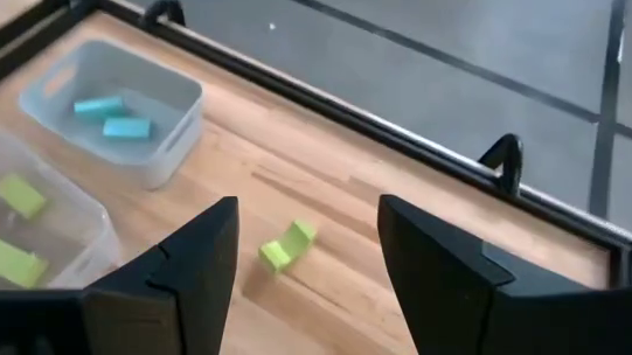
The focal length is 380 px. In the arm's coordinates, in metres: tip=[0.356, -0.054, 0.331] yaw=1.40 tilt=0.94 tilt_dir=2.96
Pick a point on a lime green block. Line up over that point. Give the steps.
Lime green block: at (1, 257)
Where the gripper would land: (283, 343)
Error right in the image ≈ -0.296 m
Error up in the image ≈ 0.074 m
Image right, in the arm's axes = (cos(yaw), sin(yaw)) = (cos(1.40), sin(1.40)) = (0.170, 0.985)
Image up, in the arm's axes = (-sin(yaw), cos(yaw)) = (-0.985, 0.170)
Move = error right · image right + error up · image up = -0.296 · (0.170, 0.985) + 0.074 · (-0.985, 0.170) = (-0.123, -0.279) m
Target = tip + move = (0.356, -0.054) + (-0.123, -0.279) = (0.233, -0.333) m
Distance to move = √((-0.123)² + (-0.279)²) = 0.305 m
Lined up before the move (within 0.02 m)? 0.305 ≥ 0.02, so no
